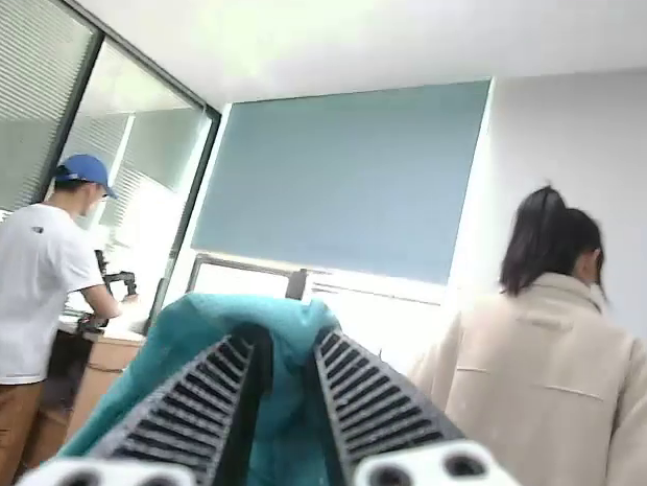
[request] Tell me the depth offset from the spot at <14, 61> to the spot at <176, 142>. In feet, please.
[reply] ~2.2 ft
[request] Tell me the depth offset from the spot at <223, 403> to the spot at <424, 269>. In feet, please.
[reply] ~6.4 ft
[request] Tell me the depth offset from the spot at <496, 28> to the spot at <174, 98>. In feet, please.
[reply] ~3.0 ft
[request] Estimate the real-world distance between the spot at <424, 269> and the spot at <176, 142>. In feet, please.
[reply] ~5.5 ft
